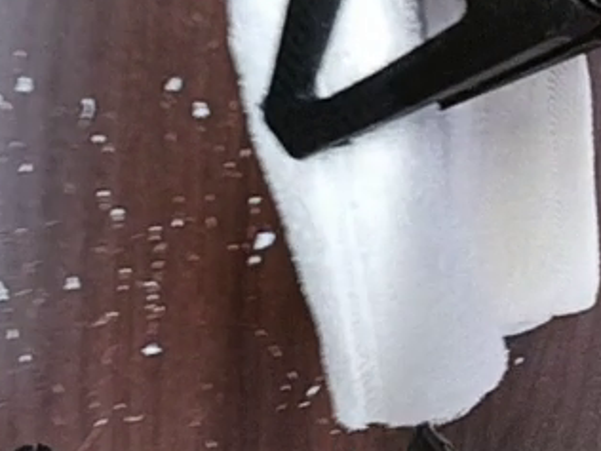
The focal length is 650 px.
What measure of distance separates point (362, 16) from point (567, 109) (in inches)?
3.32

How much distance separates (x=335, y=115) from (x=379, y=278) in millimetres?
37

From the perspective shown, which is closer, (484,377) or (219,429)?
(484,377)

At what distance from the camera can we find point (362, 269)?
14.4 centimetres

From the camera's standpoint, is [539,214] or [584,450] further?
[584,450]

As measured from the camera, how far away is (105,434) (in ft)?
0.583

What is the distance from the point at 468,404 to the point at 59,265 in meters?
0.111

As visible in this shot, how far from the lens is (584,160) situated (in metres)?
0.182

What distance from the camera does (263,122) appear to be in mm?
147

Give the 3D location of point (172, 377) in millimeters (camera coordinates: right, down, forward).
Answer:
(-36, 44, 180)

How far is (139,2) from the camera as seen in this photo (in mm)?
161

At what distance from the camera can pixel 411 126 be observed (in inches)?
5.50

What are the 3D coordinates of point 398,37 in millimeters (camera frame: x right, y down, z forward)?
(21, -39, 131)

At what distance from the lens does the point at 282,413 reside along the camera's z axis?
0.625 ft

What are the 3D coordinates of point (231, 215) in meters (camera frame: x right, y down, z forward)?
(-0.019, -0.003, 0.177)

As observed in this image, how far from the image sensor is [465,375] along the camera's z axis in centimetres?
14.6

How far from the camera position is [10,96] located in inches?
6.15

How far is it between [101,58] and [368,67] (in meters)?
0.073

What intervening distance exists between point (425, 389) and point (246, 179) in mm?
74

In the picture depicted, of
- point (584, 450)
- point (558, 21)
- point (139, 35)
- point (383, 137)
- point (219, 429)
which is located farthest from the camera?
point (584, 450)

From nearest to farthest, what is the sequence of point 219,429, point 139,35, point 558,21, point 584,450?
point 558,21 → point 139,35 → point 219,429 → point 584,450

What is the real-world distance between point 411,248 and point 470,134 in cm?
5.6

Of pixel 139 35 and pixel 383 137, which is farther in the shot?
pixel 139 35
